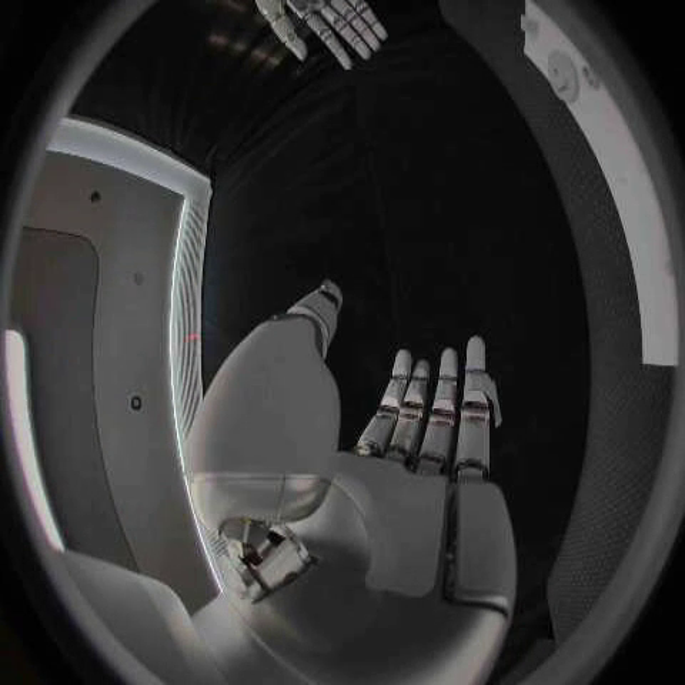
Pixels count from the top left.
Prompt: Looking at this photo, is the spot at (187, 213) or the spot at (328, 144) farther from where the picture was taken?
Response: spot at (187, 213)

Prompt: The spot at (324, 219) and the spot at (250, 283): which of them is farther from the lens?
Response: spot at (250, 283)

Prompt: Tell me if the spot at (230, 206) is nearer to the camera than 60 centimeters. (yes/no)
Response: No

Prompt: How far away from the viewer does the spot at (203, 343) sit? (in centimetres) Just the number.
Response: 110.0

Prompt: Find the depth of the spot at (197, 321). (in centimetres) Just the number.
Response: 110.0

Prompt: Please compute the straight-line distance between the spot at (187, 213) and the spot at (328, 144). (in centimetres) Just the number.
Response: 129.4

